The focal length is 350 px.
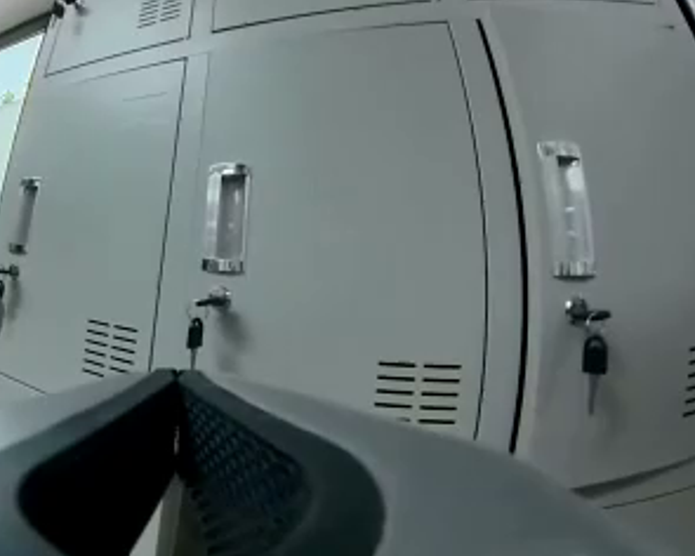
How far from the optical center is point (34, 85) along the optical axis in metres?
0.326

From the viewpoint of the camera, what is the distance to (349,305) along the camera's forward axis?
308mm

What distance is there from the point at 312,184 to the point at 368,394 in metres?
0.181

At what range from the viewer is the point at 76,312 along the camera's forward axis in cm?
30.9

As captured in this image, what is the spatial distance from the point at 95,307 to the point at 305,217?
0.777 ft

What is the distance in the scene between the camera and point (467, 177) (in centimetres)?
31.3

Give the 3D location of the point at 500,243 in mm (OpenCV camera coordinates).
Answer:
(126, -24, 310)

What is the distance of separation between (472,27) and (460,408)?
340 mm

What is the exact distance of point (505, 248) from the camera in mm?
309

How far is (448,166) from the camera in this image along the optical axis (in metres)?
0.313

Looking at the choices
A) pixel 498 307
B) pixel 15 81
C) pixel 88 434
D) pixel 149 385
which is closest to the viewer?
pixel 88 434

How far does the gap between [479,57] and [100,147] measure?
419 millimetres

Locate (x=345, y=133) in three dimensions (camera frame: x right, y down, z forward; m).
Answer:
(0.004, -0.129, 0.316)

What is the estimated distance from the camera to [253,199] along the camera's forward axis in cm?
31.4

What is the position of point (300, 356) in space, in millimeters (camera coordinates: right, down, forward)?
(-37, 66, 306)

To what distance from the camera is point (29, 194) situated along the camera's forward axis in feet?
1.034

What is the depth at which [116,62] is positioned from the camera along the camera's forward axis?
325 millimetres

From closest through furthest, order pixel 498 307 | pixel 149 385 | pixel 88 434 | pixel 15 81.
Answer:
pixel 88 434
pixel 149 385
pixel 498 307
pixel 15 81

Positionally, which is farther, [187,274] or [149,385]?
[187,274]

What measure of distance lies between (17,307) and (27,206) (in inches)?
5.31

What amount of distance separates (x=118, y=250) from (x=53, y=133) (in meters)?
0.212

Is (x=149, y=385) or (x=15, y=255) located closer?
(x=149, y=385)
